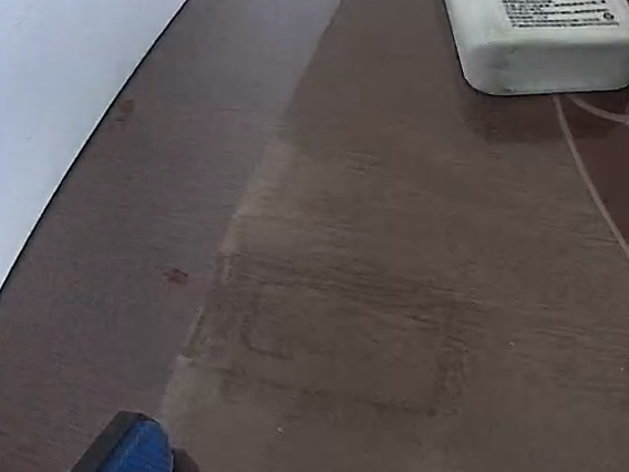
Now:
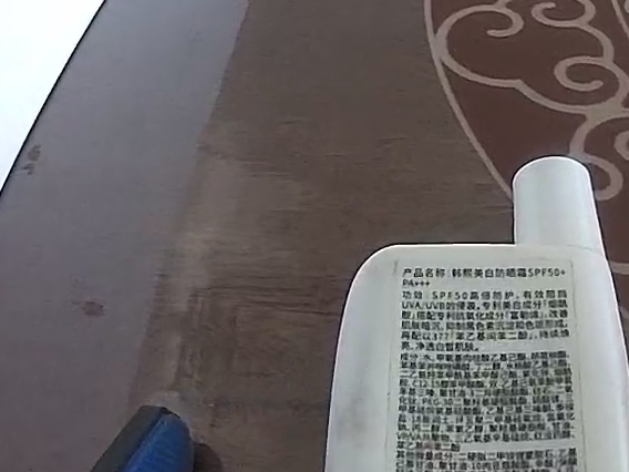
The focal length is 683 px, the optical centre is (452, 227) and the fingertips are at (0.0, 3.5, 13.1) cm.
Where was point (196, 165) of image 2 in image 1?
[277, 143]
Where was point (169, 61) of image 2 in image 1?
[268, 36]
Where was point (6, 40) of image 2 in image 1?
out of view
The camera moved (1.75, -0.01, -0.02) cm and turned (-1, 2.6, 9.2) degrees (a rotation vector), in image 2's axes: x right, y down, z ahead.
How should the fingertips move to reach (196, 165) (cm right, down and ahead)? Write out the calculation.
In image 1: (277, 143)
Lens distortion: too large to triangulate
Depth by eye ≈ 17.9 cm
Right of the camera ≈ -7.1 cm
Down from the camera ≈ -1.7 cm
From the fingertips = (right, down, depth) − fingertips = (-7.1, -1.7, 17.9) − (0.0, 3.5, 13.1) = (-7.1, -5.2, 4.8) cm
Would closing now pinch that exact spot? no
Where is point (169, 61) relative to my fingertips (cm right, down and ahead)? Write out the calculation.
In image 1: (268, 36)
Lens distortion: too large to triangulate
Depth by eye ≈ 20.5 cm
Right of the camera ≈ -9.2 cm
Down from the camera ≈ -5.4 cm
From the fingertips = (right, down, depth) − fingertips = (-9.2, -5.4, 20.5) − (0.0, 3.5, 13.1) = (-9.2, -8.9, 7.4) cm
Would closing now pinch that exact spot? no
